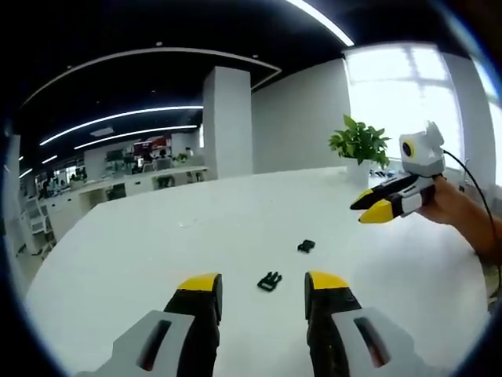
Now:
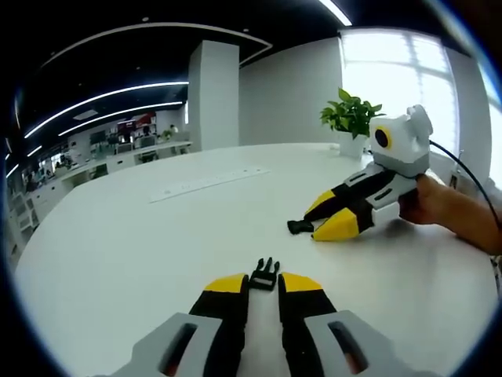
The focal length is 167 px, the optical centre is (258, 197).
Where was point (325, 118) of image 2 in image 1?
[333, 146]
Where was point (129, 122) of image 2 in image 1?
[145, 144]
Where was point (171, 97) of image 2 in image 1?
[186, 121]
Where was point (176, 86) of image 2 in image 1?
[190, 110]
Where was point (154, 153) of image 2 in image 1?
[170, 176]
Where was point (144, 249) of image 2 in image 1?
[183, 263]
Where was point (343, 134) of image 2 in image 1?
[350, 160]
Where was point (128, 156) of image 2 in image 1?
[145, 178]
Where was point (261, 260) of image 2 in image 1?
[270, 272]
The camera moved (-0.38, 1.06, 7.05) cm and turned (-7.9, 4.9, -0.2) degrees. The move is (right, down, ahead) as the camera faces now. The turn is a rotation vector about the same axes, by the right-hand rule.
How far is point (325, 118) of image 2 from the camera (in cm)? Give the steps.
In image 1: (333, 146)
Lens distortion: too large to triangulate
Depth ≈ 79.7 cm
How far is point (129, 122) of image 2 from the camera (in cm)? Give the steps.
In image 1: (145, 144)
Lens distortion: too large to triangulate
Depth ≈ 304.3 cm
